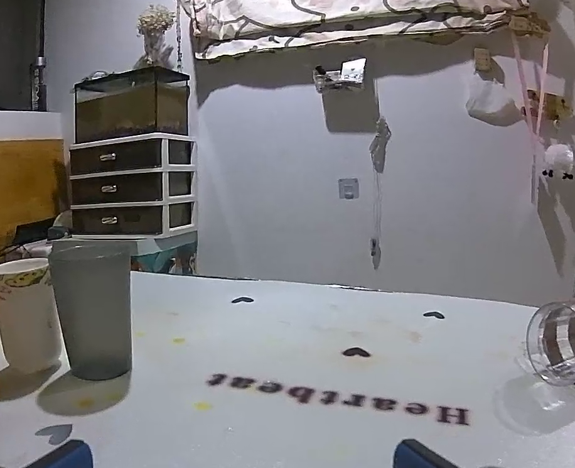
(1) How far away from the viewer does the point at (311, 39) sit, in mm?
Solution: Approx. 1200 millimeters.
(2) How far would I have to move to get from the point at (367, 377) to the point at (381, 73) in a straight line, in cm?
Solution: Approx. 100.0 centimeters.
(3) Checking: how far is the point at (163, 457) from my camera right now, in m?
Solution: Approx. 0.260 meters.
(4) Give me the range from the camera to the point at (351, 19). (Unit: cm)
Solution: Approx. 115.5 centimeters.
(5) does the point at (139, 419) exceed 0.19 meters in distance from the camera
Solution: Yes.
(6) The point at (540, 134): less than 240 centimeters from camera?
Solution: Yes.
